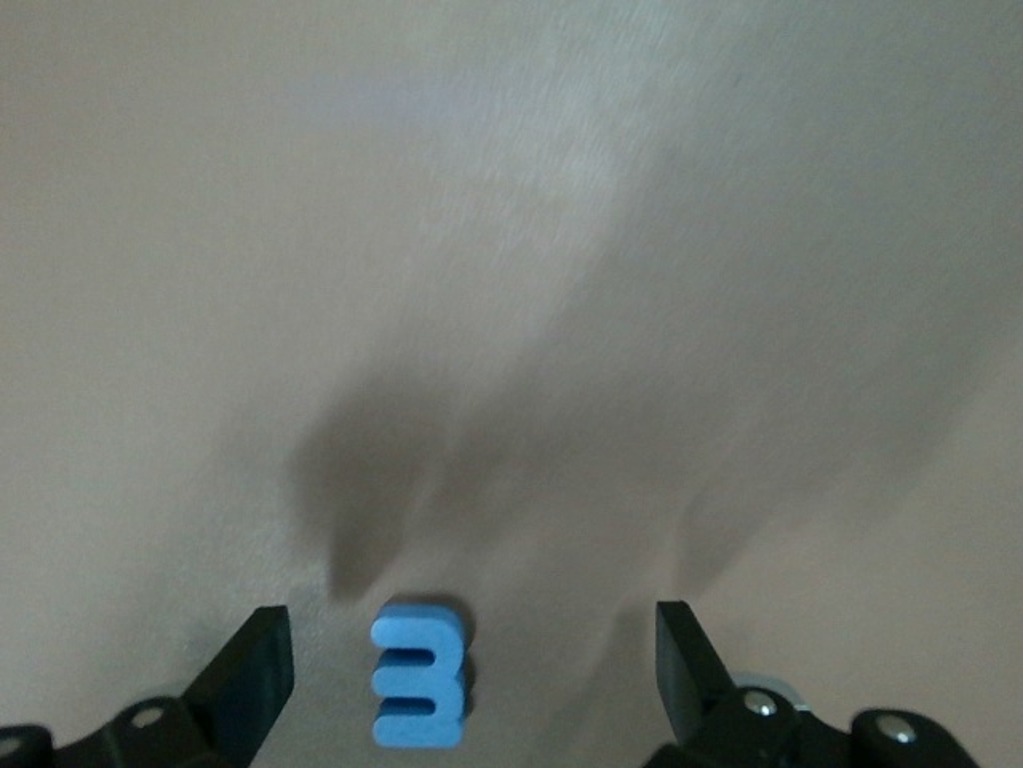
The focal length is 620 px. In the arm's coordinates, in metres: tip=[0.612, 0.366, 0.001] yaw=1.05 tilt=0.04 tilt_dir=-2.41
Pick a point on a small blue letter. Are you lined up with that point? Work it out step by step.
Small blue letter: pixel (417, 679)
Spot straight below the gripper: (475, 605)
Offset right in the image ~ -0.014 m
Offset up in the image ~ -0.017 m
Image right, in the arm's axes = (cos(yaw), sin(yaw)) = (cos(1.05), sin(1.05)) = (0.498, 0.867)
Image up, in the arm's axes = (-sin(yaw), cos(yaw)) = (-0.867, 0.498)
Move = offset right * image right + offset up * image up = -0.014 * (0.498, 0.867) + (-0.017) * (-0.867, 0.498) = (0.008, -0.021) m
Target = tip + move = (0.612, 0.366) + (0.008, -0.021) = (0.620, 0.345) m
Distance to move = sqrt(0.008**2 + (-0.021)**2) = 0.022 m
Lined up (within 0.02 m)? 0.022 >= 0.02, so no
